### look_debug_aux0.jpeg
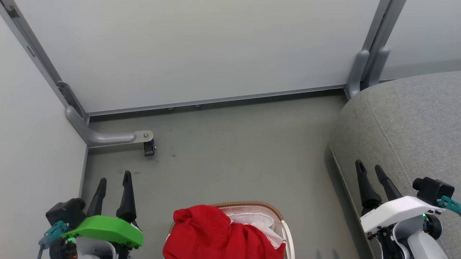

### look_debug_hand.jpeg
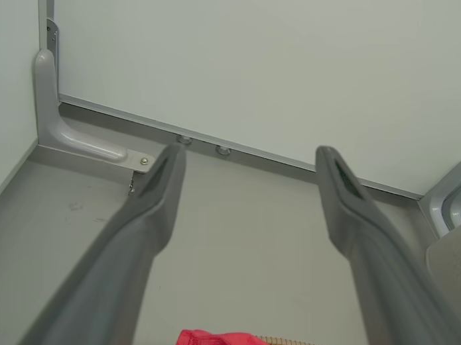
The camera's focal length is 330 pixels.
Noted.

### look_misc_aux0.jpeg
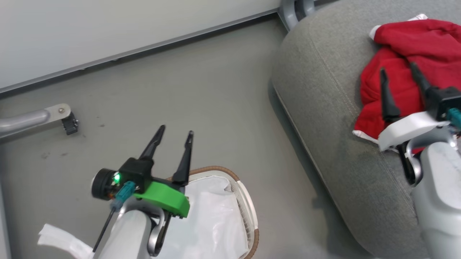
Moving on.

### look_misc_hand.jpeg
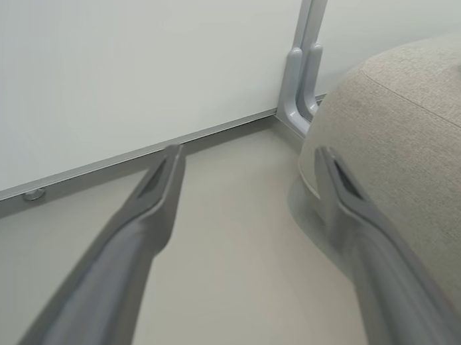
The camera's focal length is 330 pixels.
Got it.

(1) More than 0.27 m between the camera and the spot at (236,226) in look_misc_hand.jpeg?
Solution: yes
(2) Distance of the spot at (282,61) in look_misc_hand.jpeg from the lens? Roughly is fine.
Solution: 0.70 m
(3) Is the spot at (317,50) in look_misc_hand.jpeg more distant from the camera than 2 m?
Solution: no
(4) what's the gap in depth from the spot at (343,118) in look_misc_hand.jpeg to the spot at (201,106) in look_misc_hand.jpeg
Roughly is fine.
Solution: 0.20 m
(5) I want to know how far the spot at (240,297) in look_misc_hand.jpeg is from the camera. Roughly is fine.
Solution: 0.53 m
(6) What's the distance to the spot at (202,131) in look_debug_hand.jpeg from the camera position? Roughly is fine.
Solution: 0.72 m
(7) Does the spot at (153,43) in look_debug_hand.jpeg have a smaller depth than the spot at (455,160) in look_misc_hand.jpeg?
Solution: no
